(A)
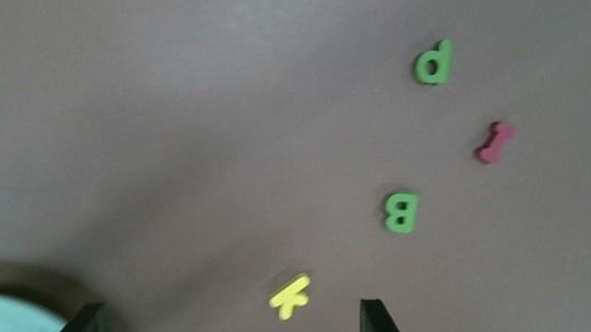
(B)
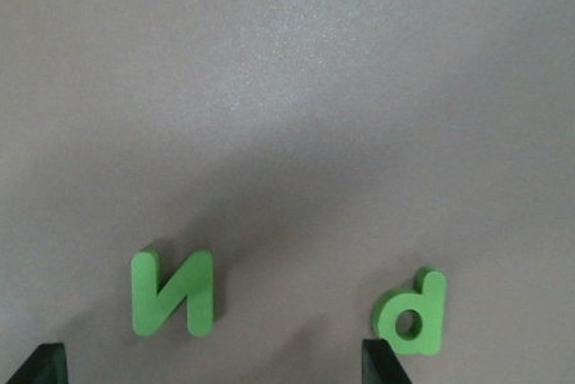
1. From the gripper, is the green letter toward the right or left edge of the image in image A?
right
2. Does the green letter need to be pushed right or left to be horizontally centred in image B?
right
